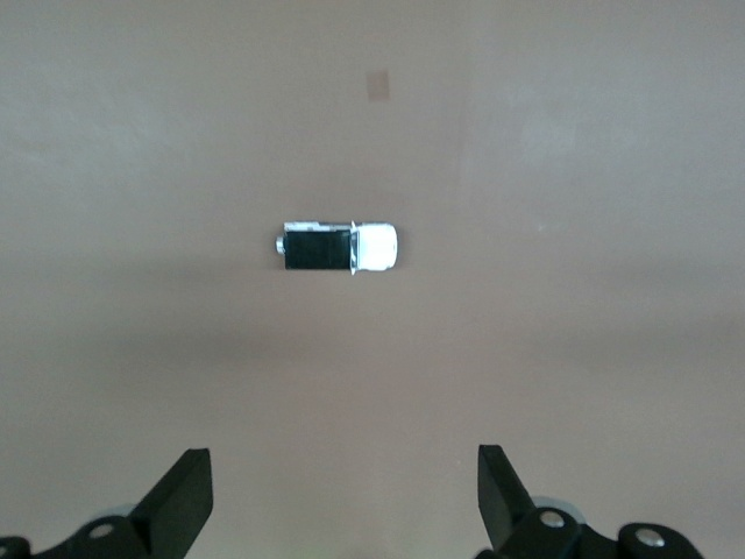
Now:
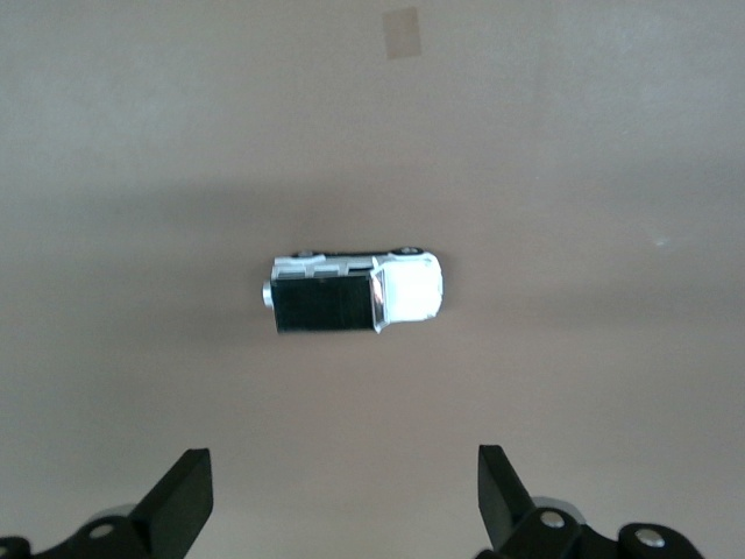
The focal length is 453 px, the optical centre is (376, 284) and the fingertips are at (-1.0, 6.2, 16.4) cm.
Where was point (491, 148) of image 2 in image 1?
[432, 159]
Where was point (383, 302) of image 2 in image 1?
[357, 254]
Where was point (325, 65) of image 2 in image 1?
[325, 100]
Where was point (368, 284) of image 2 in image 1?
[348, 238]
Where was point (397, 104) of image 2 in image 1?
[372, 128]
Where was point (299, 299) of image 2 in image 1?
[302, 245]
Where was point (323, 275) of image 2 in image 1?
[319, 231]
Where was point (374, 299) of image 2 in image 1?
[351, 250]
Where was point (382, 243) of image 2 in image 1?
[357, 218]
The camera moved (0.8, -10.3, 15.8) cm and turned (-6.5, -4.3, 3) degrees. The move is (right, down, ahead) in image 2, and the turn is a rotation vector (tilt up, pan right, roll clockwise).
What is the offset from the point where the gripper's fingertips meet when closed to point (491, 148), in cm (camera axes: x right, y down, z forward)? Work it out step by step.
Same point in image 1: (432, 159)
Lens distortion: small
Corrected for the turn = (432, 159) rotated by (6.5, 4.3, -3) degrees = (461, 96)
Disparity in y = 96 - 148 = -52 px
Pixels from centre = 96 - 284 = -188 px
Depth = (focal length · move down - pixels from centre · move ahead) / disparity = (453 · (-10.3) - (-188) · 15.8) / (-52) = (-4665.9 - (-2970.4)) / (-52) = -1695.5 / (-52) = 32.6 cm
Right of the camera = (x - centre x) · depth / focal length = (491 - 376) · 32.6 / 453 = 8.3 cm
Down from the camera = (y - centre y) · depth / focal length = (148 - 284) · 32.6 / 453 = -9.8 cm
Offset = (right, down, depth) - fingertips = (8.3, -9.8, 32.6) - (-1.0, 6.2, 16.4) = (9.3, -16.0, 16.2) cm
Between the fingers? no
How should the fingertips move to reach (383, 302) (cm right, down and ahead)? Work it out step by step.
Same point in image 1: (357, 254)
Lens distortion: small
Corrected for the turn = (357, 254) rotated by (6.5, 4.3, -3) degrees = (388, 202)
Disparity in y = 202 - 302 = -100 px
Pixels from centre = 202 - 284 = -82 px
Depth = (focal length · move down - pixels from centre · move ahead) / disparity = (453 · (-10.3) - (-82) · 15.8) / (-100) = (-4665.9 - (-1295.6)) / (-100) = -3370.3 / (-100) = 33.7 cm
Right of the camera = (x - centre x) · depth / focal length = (383 - 376) · 33.7 / 453 = 0.5 cm
Down from the camera = (y - centre y) · depth / focal length = (302 - 284) · 33.7 / 453 = 1.3 cm
Offset = (right, down, depth) - fingertips = (0.5, 1.3, 33.7) - (-1.0, 6.2, 16.4) = (1.5, -4.9, 17.3) cm
Between the fingers? no
